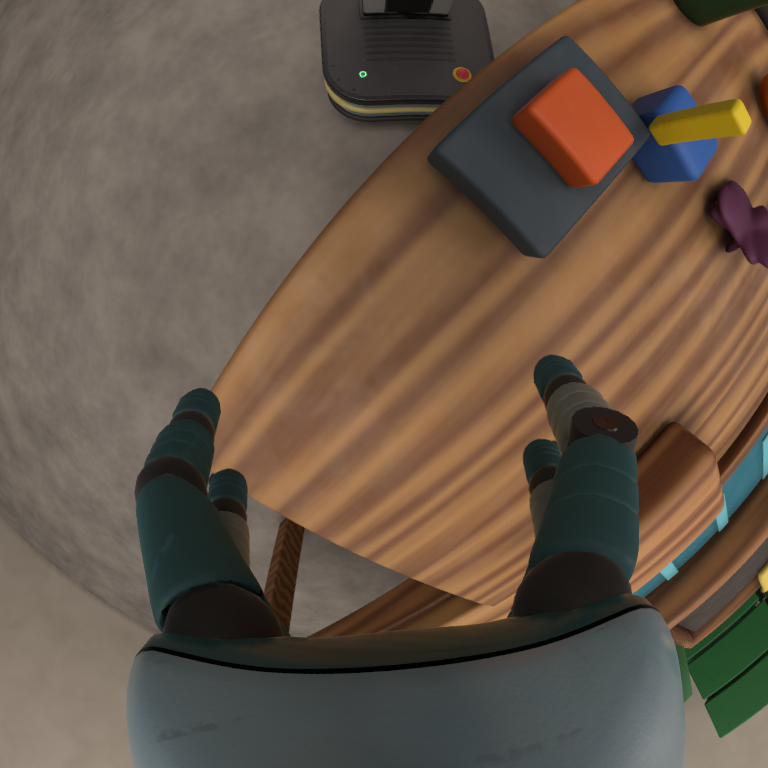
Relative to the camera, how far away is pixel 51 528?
4.937 feet

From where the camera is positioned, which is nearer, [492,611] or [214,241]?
[492,611]

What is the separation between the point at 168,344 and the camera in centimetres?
107.5

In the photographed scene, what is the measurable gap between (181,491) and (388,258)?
0.193 m

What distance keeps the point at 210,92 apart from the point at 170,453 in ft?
4.185

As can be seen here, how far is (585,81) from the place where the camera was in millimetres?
109

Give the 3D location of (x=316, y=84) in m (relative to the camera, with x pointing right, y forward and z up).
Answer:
(-0.208, 0.765, 0.922)

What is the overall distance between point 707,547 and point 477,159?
73.4 centimetres

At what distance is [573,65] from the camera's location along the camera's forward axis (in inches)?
4.86

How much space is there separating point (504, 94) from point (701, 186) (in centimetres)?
24.0

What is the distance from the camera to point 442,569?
0.348 meters

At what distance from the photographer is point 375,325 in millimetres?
234

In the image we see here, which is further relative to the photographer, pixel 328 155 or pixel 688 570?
pixel 328 155

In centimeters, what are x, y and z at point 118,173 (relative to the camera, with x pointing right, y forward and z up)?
(-94.1, 80.1, 74.6)

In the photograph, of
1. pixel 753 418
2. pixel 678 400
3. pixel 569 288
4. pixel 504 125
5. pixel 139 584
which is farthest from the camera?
pixel 139 584

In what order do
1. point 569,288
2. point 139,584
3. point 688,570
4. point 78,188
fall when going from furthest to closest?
point 139,584 → point 78,188 → point 688,570 → point 569,288

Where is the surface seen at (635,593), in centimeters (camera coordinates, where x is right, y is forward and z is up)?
(45.0, 42.0, -37.5)

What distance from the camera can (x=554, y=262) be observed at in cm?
22.0

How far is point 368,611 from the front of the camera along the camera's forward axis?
55.9 cm

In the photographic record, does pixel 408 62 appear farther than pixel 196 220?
No

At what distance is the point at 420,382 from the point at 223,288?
990 mm

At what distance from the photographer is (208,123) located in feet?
2.568

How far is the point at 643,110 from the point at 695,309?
20.0 centimetres
